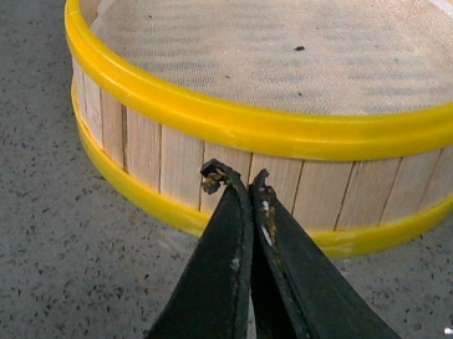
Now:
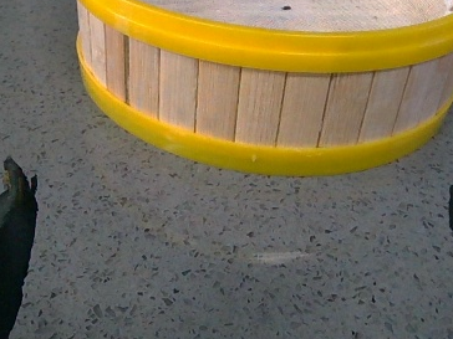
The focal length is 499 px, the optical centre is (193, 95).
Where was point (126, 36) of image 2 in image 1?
[123, 105]
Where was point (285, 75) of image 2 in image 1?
[302, 161]
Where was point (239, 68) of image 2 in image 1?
[250, 153]
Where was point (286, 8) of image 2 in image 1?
[300, 48]
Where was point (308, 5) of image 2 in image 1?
[322, 44]
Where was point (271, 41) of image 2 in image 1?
[288, 126]
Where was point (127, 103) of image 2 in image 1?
[125, 171]
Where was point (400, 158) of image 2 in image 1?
[423, 233]
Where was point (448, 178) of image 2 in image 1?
out of view
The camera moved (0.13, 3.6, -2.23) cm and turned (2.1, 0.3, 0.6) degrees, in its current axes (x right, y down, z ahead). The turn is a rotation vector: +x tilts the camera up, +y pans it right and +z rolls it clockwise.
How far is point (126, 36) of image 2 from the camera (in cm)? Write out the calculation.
Same point in image 1: (123, 105)
Lens distortion: small
Without the rotation = (123, 105) rotated by (-2.1, -0.3, -0.6) degrees = (120, 124)
Shift in y = 124 − 36 = 88 px
Pixels from centre = 124 − 95 = 29 px
Depth = (focal length × move down − pixels from centre × move ahead) / shift = (499 × 3.6 − 29 × (-2.23)) / 88 = (1796.4 − (-64.67)) / 88 = 1861.07 / 88 = 21.1 cm
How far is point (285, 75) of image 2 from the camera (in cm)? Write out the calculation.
Same point in image 1: (302, 161)
Lens distortion: small
Without the rotation = (302, 161) rotated by (-2.1, -0.3, -0.6) degrees = (301, 178)
Shift in y = 178 − 75 = 103 px
Pixels from centre = 178 − 95 = 83 px
Depth = (focal length × move down − pixels from centre × move ahead) / shift = (499 × 3.6 − 83 × (-2.23)) / 103 = (1796.4 − (-185.09)) / 103 = 1981.49 / 103 = 19.2 cm
